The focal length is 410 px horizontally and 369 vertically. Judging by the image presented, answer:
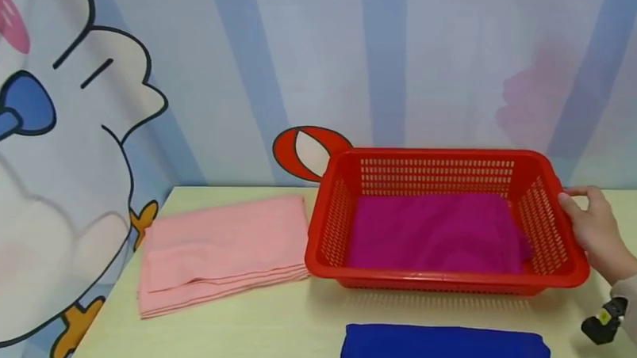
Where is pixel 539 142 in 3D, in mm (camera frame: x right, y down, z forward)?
(356, -65, 623)

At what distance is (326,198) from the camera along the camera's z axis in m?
0.60

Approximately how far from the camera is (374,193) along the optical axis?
69.2 centimetres

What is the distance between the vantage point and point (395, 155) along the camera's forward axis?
67.2 centimetres

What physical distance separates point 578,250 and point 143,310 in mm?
588

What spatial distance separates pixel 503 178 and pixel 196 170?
0.55 metres

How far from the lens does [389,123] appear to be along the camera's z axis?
25.01 inches

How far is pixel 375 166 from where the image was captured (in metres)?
0.69

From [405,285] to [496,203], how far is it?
23.9 cm

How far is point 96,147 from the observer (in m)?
0.61

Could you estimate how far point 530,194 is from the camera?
60.6 centimetres

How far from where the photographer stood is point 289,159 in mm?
725

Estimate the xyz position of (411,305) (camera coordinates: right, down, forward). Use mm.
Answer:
(130, 197, 568)

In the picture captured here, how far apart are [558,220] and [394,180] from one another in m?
0.27

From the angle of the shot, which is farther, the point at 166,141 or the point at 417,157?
the point at 166,141

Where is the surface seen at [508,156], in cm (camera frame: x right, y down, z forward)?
(30.2, -3.9, 62.1)

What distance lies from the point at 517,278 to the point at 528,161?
23.1 centimetres

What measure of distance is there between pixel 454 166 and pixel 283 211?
11.97 inches

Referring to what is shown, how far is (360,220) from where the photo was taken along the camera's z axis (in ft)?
2.14
